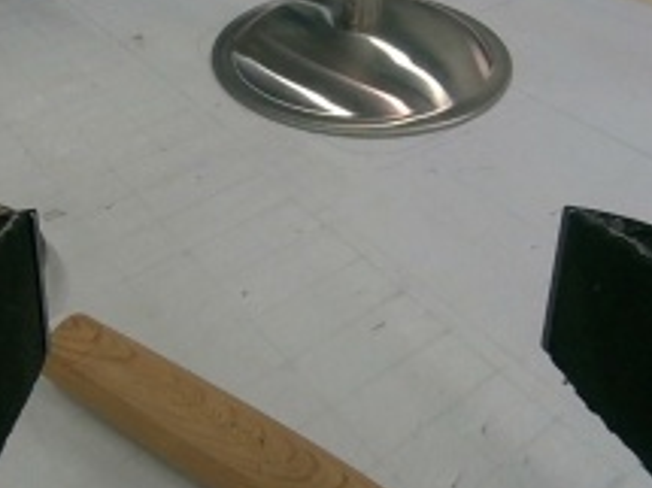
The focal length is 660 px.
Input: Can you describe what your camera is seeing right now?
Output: Between two dark gripper fingers, I see a light wooden rod-like piece at the lower left and a shiny round metal object at the top, both on a pale surface.
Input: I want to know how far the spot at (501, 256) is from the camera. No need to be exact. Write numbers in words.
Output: nine inches
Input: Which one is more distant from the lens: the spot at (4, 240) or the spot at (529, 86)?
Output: the spot at (529, 86)
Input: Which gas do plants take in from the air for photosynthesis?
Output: Carbon dioxide
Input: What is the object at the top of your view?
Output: A shiny, round metal lid or base
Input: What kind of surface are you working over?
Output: It's a flat, whitish surface with faint lines and a few small marks.
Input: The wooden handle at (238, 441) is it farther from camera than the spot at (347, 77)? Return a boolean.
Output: false
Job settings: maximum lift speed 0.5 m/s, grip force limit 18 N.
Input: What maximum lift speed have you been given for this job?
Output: 0.5 m/s
